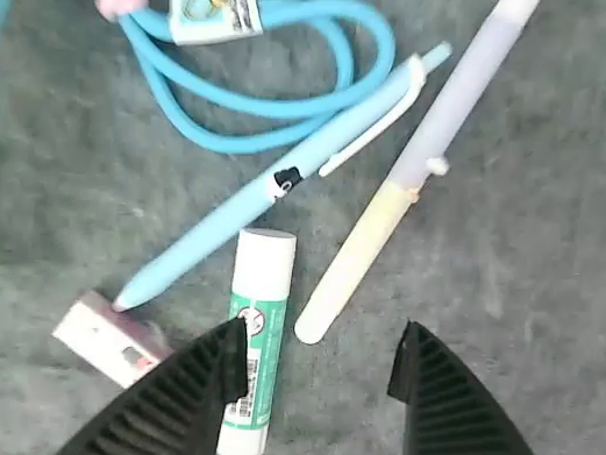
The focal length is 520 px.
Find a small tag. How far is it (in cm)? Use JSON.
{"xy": [214, 0], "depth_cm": 18.1}
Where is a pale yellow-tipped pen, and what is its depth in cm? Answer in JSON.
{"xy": [421, 155], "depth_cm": 18.9}
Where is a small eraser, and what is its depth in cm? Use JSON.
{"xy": [114, 342], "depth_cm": 18.9}
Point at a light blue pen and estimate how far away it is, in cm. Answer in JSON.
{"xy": [282, 190], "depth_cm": 18.8}
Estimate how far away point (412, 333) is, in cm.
12.6
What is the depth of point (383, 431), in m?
0.208
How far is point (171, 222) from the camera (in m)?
0.203
